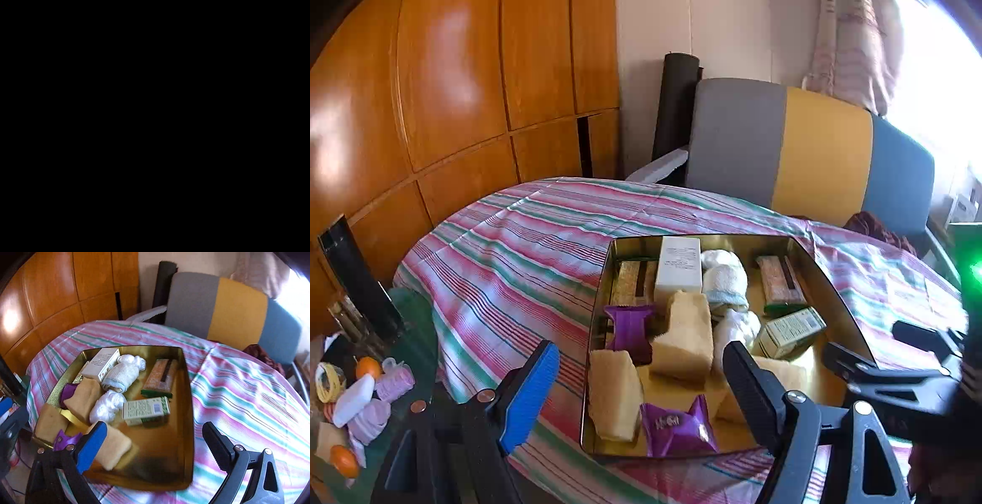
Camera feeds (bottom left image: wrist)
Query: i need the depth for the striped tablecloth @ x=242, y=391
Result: Relative to the camera, the striped tablecloth @ x=242, y=391 sits at a depth of 0.241 m.
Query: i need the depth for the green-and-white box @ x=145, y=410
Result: Relative to the camera, the green-and-white box @ x=145, y=410 sits at a depth of 0.175 m.
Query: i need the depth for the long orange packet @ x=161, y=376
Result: Relative to the camera, the long orange packet @ x=161, y=376 sits at a depth of 0.231 m.
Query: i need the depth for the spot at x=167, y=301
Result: Relative to the camera, the spot at x=167, y=301 sits at a depth of 0.782 m.
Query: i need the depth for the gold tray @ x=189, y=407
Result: Relative to the camera, the gold tray @ x=189, y=407 sits at a depth of 0.175 m.
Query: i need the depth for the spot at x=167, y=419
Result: Relative to the camera, the spot at x=167, y=419 sits at a depth of 0.205 m.
